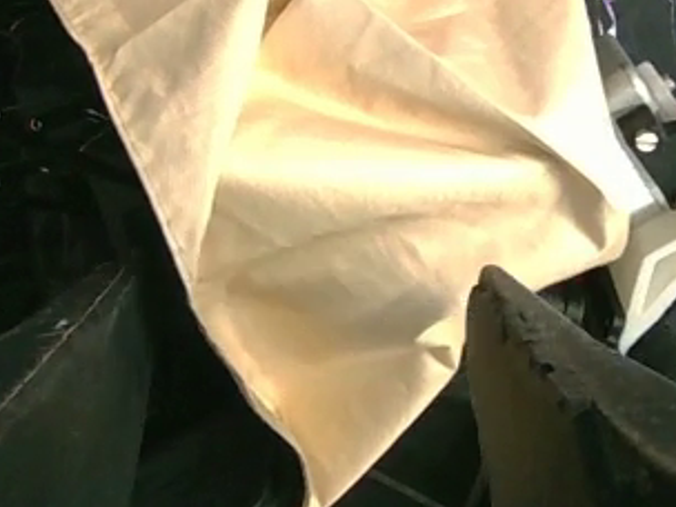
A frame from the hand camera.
If I'm looking through this camera, how far away is point (352, 176)? In cm, please.
Approximately 15.2 cm.
How far off is point (32, 214) from point (45, 356)? In cm, please.
Approximately 14.5 cm.
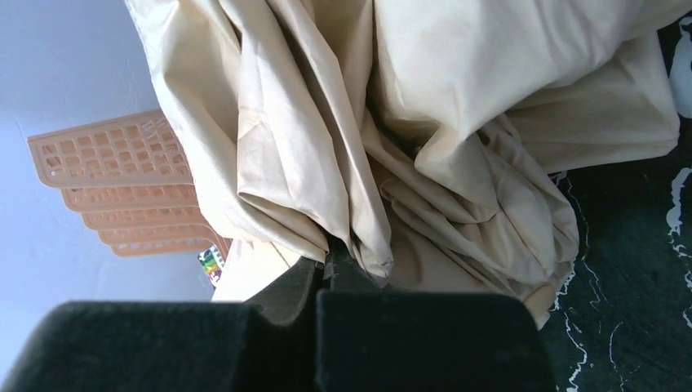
If I'm looking through this camera, how far away is point (661, 228)? In cm, please.
Approximately 13.2 cm.
How far off is point (508, 45) from point (467, 106)? In cm, please.
Approximately 2.1 cm.
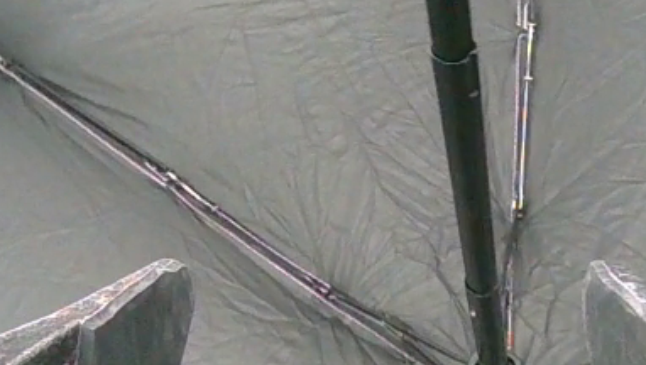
If I'm looking through this camera, how far away is point (477, 44)? In cm, please.
Approximately 43.6 cm.
How far off is point (300, 124) from point (107, 328)? In cm, please.
Approximately 33.0 cm.
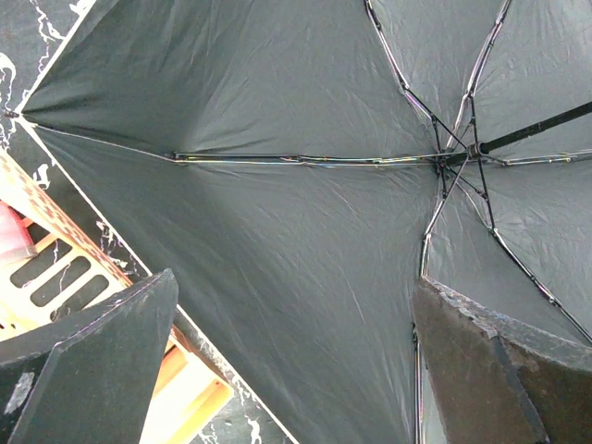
If I'm looking through this camera, how far away is point (487, 30)? In cm, please.
Approximately 56.1 cm.
How far off is point (460, 381) from point (334, 226)? In cm, please.
Approximately 35.2 cm.
